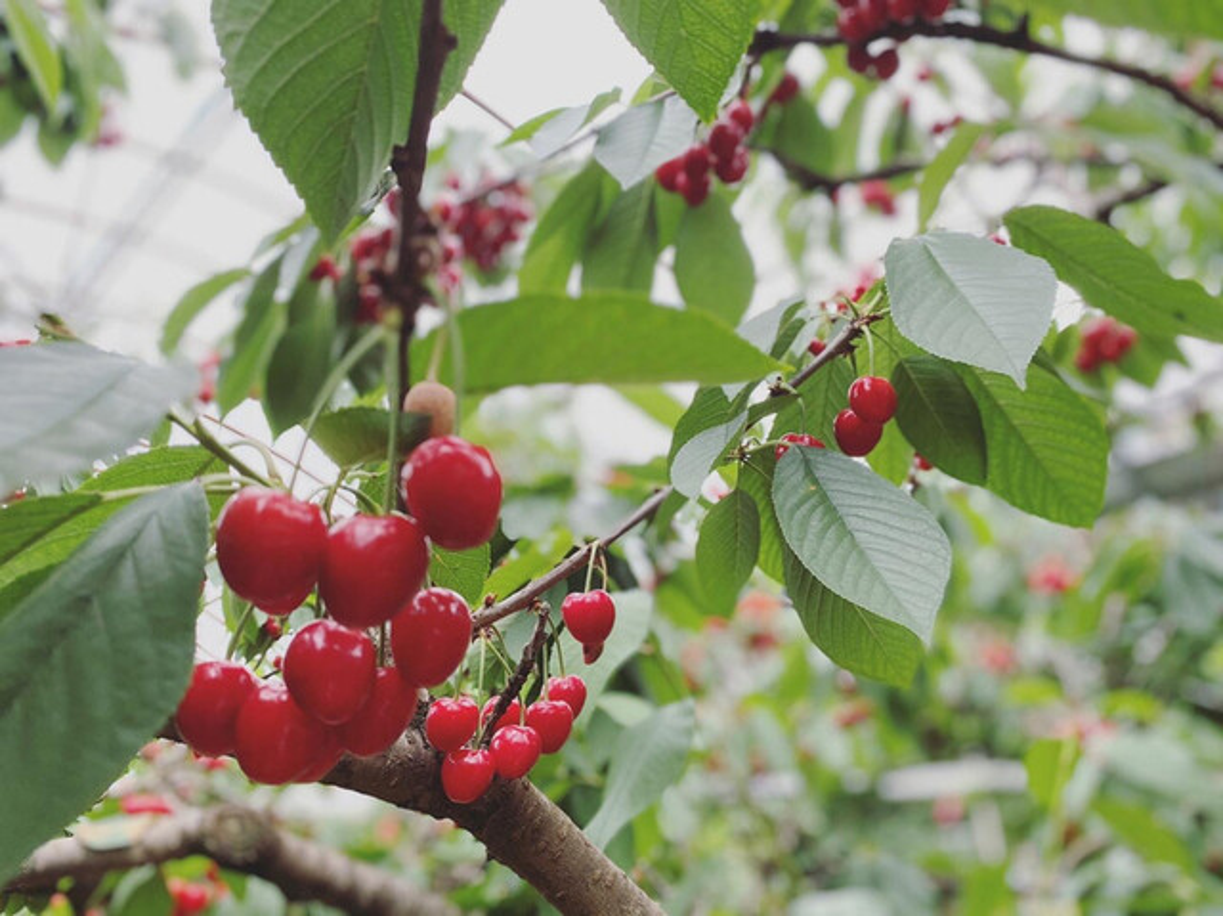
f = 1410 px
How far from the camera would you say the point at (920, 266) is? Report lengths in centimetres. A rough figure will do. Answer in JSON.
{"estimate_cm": 37}

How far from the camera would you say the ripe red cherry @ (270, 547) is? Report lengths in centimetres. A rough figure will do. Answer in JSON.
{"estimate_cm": 26}

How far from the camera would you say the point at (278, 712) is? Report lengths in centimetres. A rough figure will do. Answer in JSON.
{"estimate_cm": 28}

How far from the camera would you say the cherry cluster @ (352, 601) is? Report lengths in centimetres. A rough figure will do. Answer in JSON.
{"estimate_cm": 26}

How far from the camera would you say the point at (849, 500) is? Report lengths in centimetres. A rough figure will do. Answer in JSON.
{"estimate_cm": 35}

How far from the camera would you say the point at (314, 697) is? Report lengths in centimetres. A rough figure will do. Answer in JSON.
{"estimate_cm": 27}

